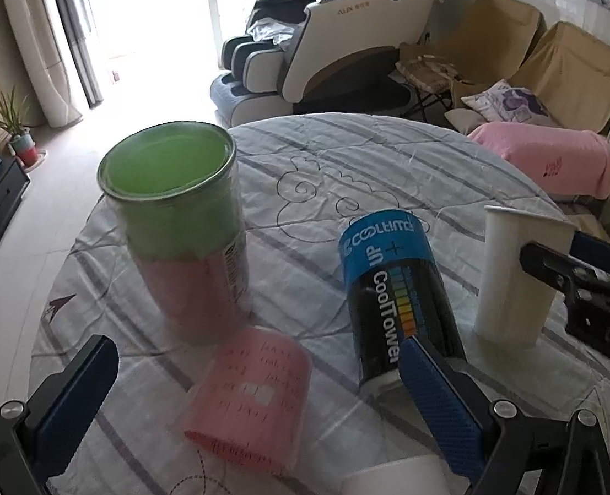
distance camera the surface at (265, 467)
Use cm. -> 14.9 cm.
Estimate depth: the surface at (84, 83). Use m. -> 1.975 m.
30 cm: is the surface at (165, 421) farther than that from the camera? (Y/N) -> N.
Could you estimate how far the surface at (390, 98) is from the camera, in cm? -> 186.8 cm.
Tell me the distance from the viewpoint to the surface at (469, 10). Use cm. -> 144.9 cm.
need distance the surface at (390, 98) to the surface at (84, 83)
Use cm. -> 223.1 cm.
